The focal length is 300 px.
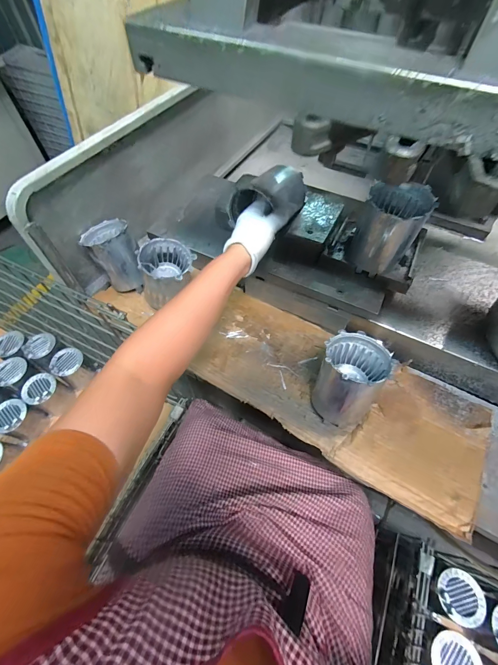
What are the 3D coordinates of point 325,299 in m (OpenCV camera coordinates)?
(0.135, -0.059, 0.526)

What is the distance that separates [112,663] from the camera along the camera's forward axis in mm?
176

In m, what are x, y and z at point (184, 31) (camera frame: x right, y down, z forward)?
(-0.057, -0.264, 0.262)

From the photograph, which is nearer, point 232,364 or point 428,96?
point 428,96

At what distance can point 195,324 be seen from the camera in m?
0.39

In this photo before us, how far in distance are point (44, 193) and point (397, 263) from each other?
584 millimetres

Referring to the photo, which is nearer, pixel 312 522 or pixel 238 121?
pixel 312 522

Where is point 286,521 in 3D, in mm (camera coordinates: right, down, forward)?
(66, 336, 533)

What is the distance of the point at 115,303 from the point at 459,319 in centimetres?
66.0

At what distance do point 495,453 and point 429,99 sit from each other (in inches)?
19.46

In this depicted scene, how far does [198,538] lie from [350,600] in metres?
0.25

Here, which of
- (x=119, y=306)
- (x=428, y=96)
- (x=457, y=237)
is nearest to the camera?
(x=428, y=96)

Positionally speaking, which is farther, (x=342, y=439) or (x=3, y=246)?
(x=3, y=246)

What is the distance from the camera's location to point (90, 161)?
0.53 m

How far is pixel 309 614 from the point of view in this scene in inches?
16.05

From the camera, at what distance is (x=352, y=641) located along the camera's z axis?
0.42 m

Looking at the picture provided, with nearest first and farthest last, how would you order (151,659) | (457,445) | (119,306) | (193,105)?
(151,659), (457,445), (119,306), (193,105)

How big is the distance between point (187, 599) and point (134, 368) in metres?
0.21

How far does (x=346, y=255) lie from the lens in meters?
0.52

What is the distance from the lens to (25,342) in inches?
34.39

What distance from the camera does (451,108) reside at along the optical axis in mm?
217

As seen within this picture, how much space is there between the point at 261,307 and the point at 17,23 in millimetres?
2008

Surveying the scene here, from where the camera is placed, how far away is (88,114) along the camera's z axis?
1435mm
